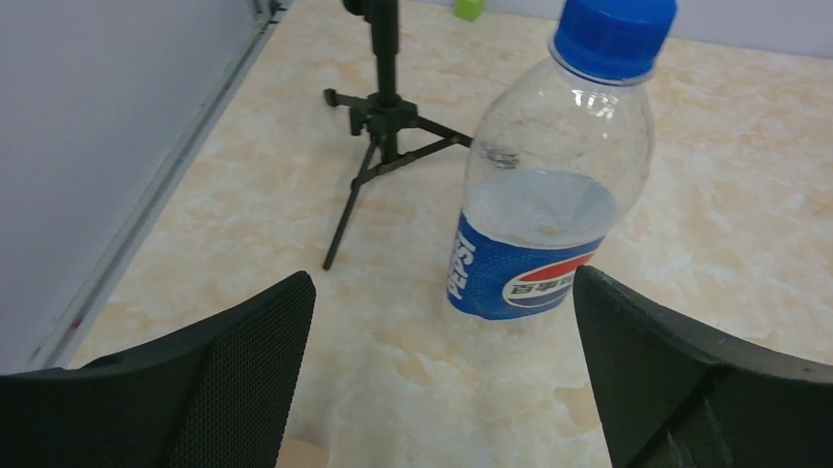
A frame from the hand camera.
1. What depth would a depth sensor at the camera report for the blue cap? Answer in m. Answer in JSON.
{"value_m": 0.114}
2. Would you say the blue cap is left or right of the gripper? Answer in JSON.
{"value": "right"}
